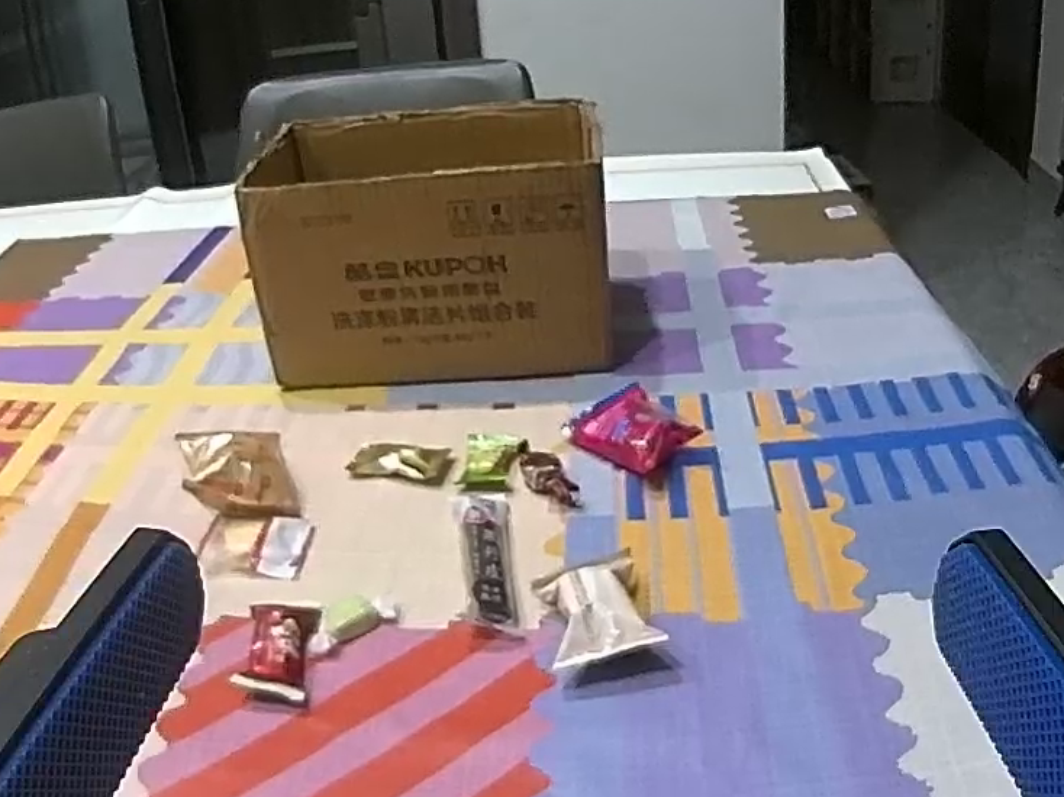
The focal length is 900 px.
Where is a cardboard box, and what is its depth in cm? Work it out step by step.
Pixel: (438, 242)
Endpoints: (247, 254), (604, 235)
Size in the image = sqrt((604 - 247)**2 + (254 - 235)**2) = 358 px
Actual size ~ 22.8 cm
Depth = focal length * actual size / size in the image = 900 * 22.8 / 358 = 57.3 cm
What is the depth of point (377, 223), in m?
0.540
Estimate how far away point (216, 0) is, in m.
3.540
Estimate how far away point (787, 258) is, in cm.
73.5
